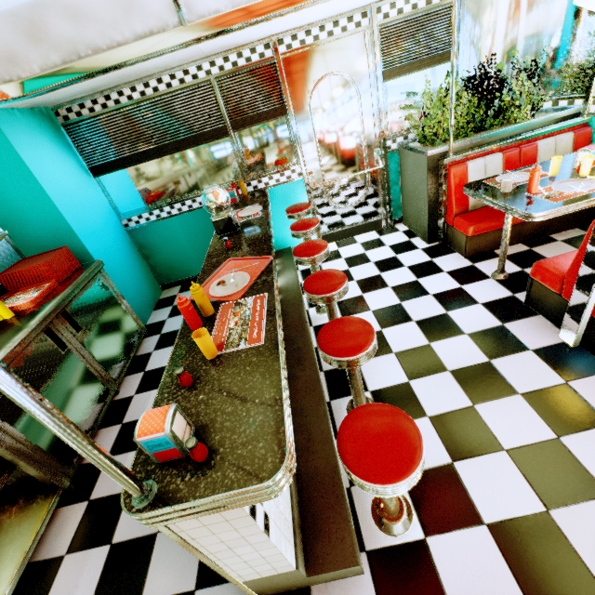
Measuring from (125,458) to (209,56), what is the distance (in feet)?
14.2

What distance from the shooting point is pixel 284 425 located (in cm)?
110

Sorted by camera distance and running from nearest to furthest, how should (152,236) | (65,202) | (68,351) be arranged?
1. (68,351)
2. (65,202)
3. (152,236)

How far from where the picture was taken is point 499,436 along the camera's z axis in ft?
6.39

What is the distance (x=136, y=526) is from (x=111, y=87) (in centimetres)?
449

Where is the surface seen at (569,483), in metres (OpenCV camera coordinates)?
(1.52, 1.04, 1.66)

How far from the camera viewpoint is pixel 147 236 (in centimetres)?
455

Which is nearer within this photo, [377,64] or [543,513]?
[543,513]

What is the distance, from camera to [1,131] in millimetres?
2832

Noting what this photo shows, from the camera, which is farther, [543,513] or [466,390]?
[466,390]

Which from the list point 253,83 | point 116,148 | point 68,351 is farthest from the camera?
point 116,148

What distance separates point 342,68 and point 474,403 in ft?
13.0

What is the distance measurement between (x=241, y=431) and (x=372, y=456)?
56 centimetres

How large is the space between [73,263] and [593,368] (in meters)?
4.85

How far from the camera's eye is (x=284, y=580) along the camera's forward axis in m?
1.50

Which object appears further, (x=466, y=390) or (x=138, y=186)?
(x=138, y=186)

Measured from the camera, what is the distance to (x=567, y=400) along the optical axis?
202 cm

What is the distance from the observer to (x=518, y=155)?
3385mm

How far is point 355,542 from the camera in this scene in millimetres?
1580

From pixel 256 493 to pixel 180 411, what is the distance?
1.29ft

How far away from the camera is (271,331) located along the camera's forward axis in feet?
5.15

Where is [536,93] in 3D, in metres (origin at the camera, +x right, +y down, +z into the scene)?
(2.90, -2.47, 3.61)

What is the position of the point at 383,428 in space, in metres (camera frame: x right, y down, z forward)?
(0.38, 0.58, 1.33)
